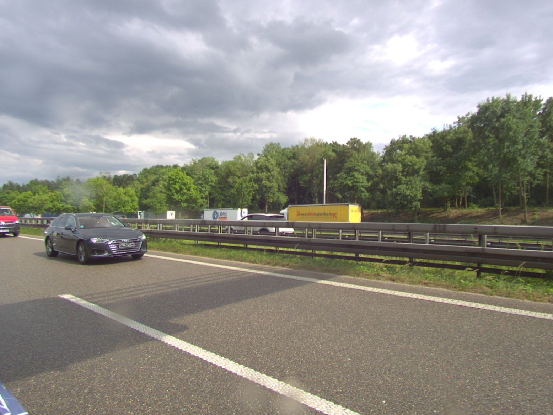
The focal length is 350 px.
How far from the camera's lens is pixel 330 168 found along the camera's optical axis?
7149cm

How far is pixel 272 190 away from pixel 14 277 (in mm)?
66870

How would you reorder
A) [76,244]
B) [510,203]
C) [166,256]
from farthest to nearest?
[510,203]
[166,256]
[76,244]

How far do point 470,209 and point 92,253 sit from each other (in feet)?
191

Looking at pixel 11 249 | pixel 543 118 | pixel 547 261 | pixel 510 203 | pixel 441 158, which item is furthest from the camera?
pixel 510 203

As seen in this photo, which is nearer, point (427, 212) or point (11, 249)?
point (11, 249)

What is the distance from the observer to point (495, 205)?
5977 centimetres

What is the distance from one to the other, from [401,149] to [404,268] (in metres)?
57.0

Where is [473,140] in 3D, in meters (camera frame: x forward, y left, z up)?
(47.84, -26.47, 8.75)

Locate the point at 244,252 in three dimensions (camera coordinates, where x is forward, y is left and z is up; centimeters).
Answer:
(1076, 97, -133)

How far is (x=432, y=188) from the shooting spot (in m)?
48.4

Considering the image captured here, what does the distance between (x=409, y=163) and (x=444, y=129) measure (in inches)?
455

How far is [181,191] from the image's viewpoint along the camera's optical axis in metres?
64.9

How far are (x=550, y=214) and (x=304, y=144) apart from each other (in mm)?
45151

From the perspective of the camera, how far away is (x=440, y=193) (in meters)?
47.5

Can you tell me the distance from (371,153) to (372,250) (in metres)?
62.7

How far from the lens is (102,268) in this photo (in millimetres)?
9920

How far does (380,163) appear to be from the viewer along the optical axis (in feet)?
207

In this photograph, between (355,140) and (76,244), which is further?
(355,140)

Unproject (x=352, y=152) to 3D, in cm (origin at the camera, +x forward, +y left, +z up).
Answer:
(6715, -1444, 1016)

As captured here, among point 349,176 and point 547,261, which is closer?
point 547,261

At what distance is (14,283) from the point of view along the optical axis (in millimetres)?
7430

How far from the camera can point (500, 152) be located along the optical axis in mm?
42931
